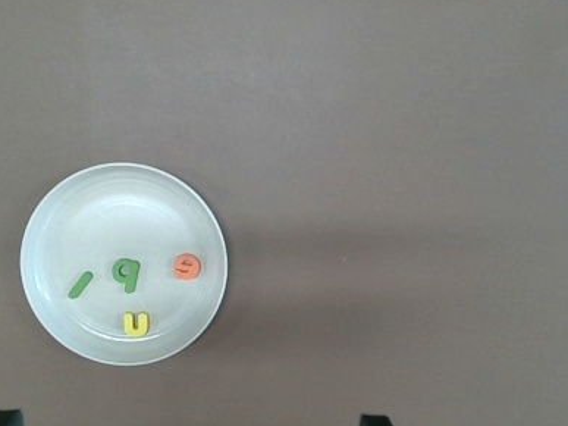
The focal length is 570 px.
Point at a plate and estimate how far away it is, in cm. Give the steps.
Pixel: (124, 250)
Endpoints: (21, 264), (226, 264)
Apparent size = 226 - 21 = 205 px
Physical size ≈ 19.7 cm
Depth = focal length · physical size / apparent size = 570 · 19.7 / 205 = 54.8 cm
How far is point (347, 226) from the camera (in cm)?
56.3
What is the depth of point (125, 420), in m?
0.592
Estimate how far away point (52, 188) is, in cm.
55.9
